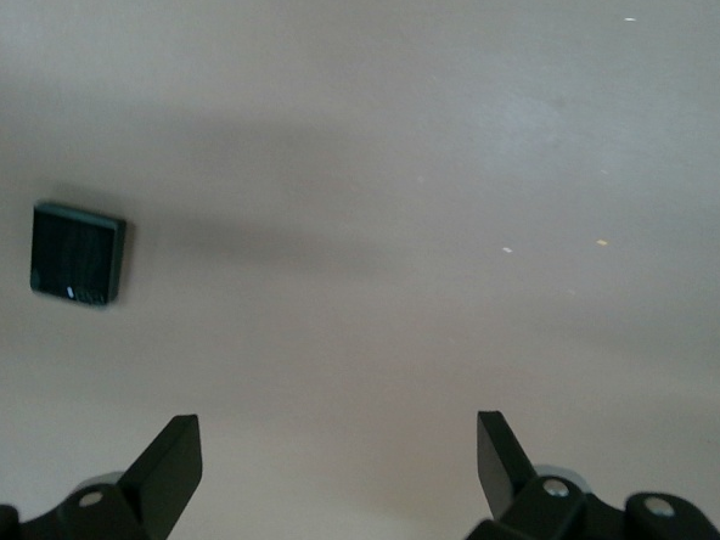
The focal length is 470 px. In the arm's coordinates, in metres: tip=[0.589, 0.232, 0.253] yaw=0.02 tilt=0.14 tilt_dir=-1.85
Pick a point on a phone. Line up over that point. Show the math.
Phone: pixel (79, 254)
Where the gripper would land: (366, 247)
Error right in the picture ≈ -0.245 m
Error up in the picture ≈ 0.000 m
Picture right, in the arm's axes = (cos(yaw), sin(yaw)) = (cos(0.02), sin(0.02)) = (1.000, 0.020)
Picture up, in the arm's axes = (-sin(yaw), cos(yaw)) = (-0.020, 1.000)
Move = error right × picture right + error up × picture up = -0.245 × (1.000, 0.020) + 0.000 × (-0.020, 1.000) = (-0.245, -0.005) m
Target = tip + move = (0.589, 0.232) + (-0.245, -0.005) = (0.344, 0.227) m
Distance to move = √((-0.245)² + (-0.005)²) = 0.245 m
Already lined up (within 0.02 m)? 0.245 ≥ 0.02, so no
